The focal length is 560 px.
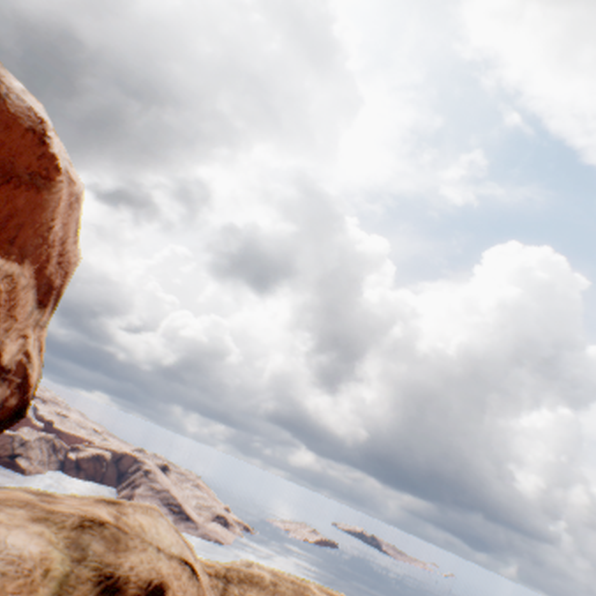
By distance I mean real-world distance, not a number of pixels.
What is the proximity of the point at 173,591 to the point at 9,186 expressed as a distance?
3992mm

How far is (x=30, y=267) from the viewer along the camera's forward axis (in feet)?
18.4

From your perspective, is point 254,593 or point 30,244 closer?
point 30,244

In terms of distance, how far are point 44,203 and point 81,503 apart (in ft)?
10.9

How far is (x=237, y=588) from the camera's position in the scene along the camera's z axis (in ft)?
30.0

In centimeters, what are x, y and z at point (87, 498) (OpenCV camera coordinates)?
(-236, 224, 707)

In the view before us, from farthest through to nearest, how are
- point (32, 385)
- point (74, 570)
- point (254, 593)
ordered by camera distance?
point (254, 593) → point (32, 385) → point (74, 570)

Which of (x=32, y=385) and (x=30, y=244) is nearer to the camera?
(x=30, y=244)

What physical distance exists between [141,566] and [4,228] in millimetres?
3403

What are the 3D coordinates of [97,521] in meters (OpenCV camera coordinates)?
(-1.97, 2.22, 6.26)

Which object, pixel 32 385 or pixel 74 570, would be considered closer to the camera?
pixel 74 570

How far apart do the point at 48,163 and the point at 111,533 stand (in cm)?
375

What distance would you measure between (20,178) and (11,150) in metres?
0.25

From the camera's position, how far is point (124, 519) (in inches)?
269

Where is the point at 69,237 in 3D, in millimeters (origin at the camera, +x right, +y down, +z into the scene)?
(-2446, -716, 6475)

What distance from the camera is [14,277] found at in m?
5.32

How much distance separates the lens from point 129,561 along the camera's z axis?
19.3 feet

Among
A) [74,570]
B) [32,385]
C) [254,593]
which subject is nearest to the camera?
[74,570]

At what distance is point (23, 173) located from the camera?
5312mm

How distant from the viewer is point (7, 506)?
5724 mm

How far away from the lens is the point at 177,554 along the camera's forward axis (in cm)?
673

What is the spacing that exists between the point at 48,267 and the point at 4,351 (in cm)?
104

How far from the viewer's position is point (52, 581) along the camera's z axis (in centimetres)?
511
